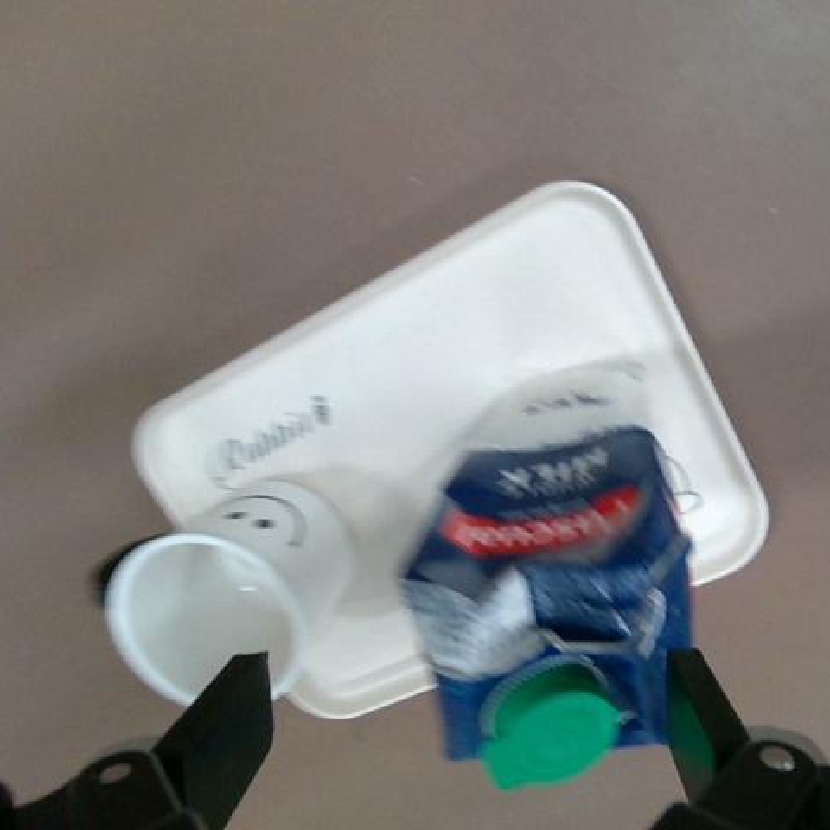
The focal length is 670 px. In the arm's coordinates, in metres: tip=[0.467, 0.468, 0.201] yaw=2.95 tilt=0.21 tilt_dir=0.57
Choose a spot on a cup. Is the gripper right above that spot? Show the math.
Cup: pixel (191, 592)
Going straight down, the gripper lands at: (481, 622)
Error right in the picture: about -0.151 m
Error up in the picture: about -0.051 m (measured parallel to the ground, though from here the point appears above the landing spot)
Picture right, in the arm's axes = (cos(yaw), sin(yaw)) = (cos(2.95), sin(2.95)) = (-0.982, 0.190)
Picture up, in the arm's axes = (-sin(yaw), cos(yaw)) = (-0.190, -0.982)
Move = error right * picture right + error up * picture up = -0.151 * (-0.982, 0.190) + (-0.051) * (-0.190, -0.982) = (0.158, 0.021) m
Goal = tip + move = (0.467, 0.468) + (0.158, 0.021) = (0.625, 0.489) m
Distance to move = sqrt(0.158^2 + 0.021^2) = 0.159 m
Lined up (within 0.02 m)? 0.159 >= 0.02, so no
